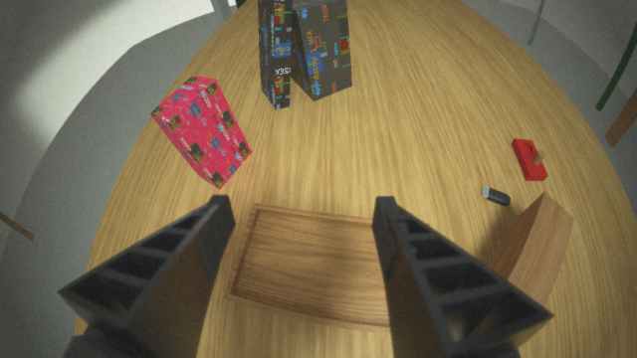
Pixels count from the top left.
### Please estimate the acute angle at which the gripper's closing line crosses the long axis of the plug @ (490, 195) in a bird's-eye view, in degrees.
~26 degrees

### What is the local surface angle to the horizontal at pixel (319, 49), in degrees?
~90 degrees

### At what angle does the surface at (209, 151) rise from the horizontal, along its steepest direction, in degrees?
~90 degrees

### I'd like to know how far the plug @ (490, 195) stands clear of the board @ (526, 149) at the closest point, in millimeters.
~54 mm

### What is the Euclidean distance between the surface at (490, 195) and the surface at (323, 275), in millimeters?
~219 mm

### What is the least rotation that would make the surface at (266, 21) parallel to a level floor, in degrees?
~76 degrees

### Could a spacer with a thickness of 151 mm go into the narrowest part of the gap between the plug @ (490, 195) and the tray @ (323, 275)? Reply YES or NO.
NO

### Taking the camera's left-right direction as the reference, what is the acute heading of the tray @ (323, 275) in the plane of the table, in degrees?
~12 degrees

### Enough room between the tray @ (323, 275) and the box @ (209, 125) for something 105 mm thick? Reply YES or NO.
NO

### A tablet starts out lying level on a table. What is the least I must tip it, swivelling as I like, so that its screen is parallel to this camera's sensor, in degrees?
~35 degrees

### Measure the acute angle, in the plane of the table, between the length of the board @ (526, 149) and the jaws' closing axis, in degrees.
~85 degrees

